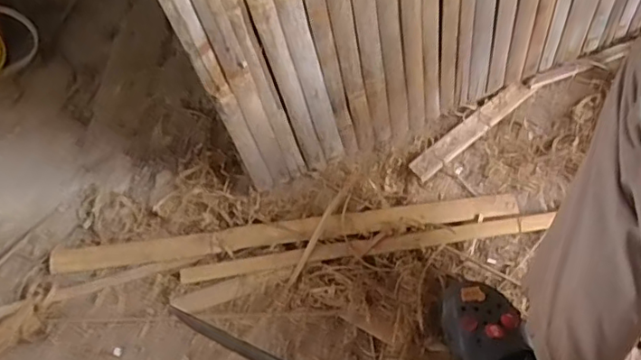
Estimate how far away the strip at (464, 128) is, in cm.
87.8
